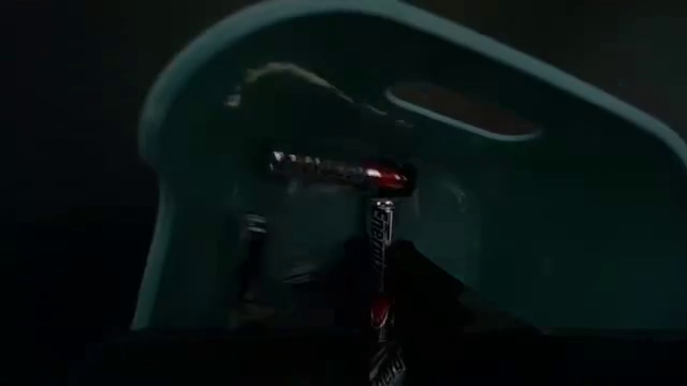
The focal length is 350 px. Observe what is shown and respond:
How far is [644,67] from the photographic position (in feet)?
0.47

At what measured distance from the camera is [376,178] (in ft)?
0.34

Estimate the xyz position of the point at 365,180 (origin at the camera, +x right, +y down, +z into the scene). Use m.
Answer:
(0.006, -0.005, 0.105)

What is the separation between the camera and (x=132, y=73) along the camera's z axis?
3.54 inches

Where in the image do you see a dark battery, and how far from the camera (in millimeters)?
[382,268], 99 millimeters

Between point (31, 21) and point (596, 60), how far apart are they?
0.18 meters

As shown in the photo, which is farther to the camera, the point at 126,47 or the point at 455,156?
the point at 455,156

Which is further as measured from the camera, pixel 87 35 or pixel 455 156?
pixel 455 156

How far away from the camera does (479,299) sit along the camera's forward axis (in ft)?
0.22

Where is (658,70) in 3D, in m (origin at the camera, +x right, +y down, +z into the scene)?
(0.131, -0.053, 0.144)

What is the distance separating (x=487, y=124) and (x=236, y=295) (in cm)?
9.5

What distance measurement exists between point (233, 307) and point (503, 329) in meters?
0.07

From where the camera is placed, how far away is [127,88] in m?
0.09

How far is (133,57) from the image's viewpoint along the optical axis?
0.09 m

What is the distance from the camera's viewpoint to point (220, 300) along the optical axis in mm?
100

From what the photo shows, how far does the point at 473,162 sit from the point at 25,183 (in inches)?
4.88

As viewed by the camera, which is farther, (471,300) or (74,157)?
(74,157)

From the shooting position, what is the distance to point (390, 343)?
9.3cm
